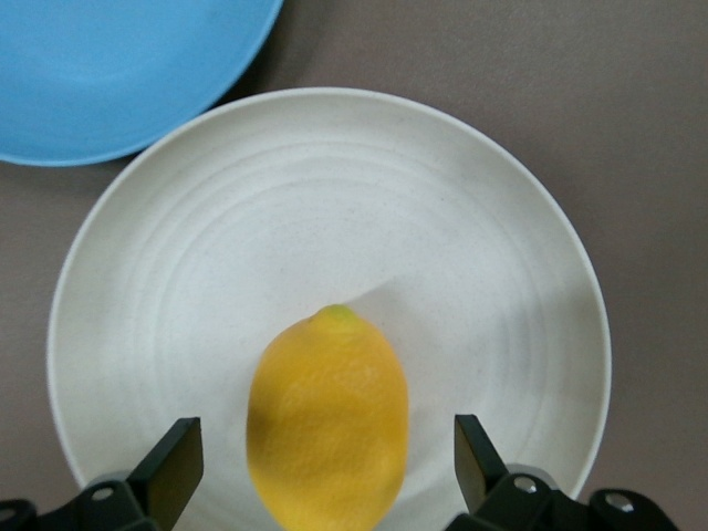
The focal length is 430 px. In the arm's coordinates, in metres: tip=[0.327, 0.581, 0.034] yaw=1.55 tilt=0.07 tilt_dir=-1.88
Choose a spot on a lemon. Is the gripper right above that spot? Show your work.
Lemon: pixel (328, 401)
Spot straight below the gripper: (328, 423)
Offset right in the image ≈ 0.002 m
Offset up in the image ≈ 0.014 m
Image right, in the arm's axes = (cos(yaw), sin(yaw)) = (cos(1.55), sin(1.55)) = (0.021, 1.000)
Image up, in the arm's axes = (-sin(yaw), cos(yaw)) = (-1.000, 0.021)
Move = offset right × image right + offset up × image up = 0.002 × (0.021, 1.000) + 0.014 × (-1.000, 0.021) = (-0.014, 0.002) m
Goal = tip + move = (0.327, 0.581) + (-0.014, 0.002) = (0.313, 0.583) m
Distance to move = √((-0.014)² + 0.002²) = 0.014 m
Lined up (within 0.02 m)? 0.014 < 0.02, so yes
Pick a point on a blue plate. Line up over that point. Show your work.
Blue plate: pixel (102, 76)
Spot straight below the gripper: (328, 423)
Offset right in the image ≈ -0.096 m
Offset up in the image ≈ 0.139 m
Image right, in the arm's axes = (cos(yaw), sin(yaw)) = (cos(1.55), sin(1.55)) = (0.021, 1.000)
Image up, in the arm's axes = (-sin(yaw), cos(yaw)) = (-1.000, 0.021)
Move = offset right × image right + offset up × image up = -0.096 × (0.021, 1.000) + 0.139 × (-1.000, 0.021) = (-0.141, -0.093) m
Goal = tip + move = (0.327, 0.581) + (-0.141, -0.093) = (0.186, 0.488) m
Distance to move = √((-0.141)² + (-0.093)²) = 0.169 m
Already lined up (within 0.02 m)? 0.169 ≥ 0.02, so no
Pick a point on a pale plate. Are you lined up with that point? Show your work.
Pale plate: pixel (289, 204)
Spot straight below the gripper: (328, 423)
Offset right in the image ≈ -0.019 m
Offset up in the image ≈ 0.085 m
Image right, in the arm's axes = (cos(yaw), sin(yaw)) = (cos(1.55), sin(1.55)) = (0.021, 1.000)
Image up, in the arm's axes = (-sin(yaw), cos(yaw)) = (-1.000, 0.021)
Move = offset right × image right + offset up × image up = -0.019 × (0.021, 1.000) + 0.085 × (-1.000, 0.021) = (-0.085, -0.017) m
Goal = tip + move = (0.327, 0.581) + (-0.085, -0.017) = (0.242, 0.564) m
Distance to move = √((-0.085)² + (-0.017)²) = 0.087 m
Lined up (within 0.02 m)? 0.087 ≥ 0.02, so no
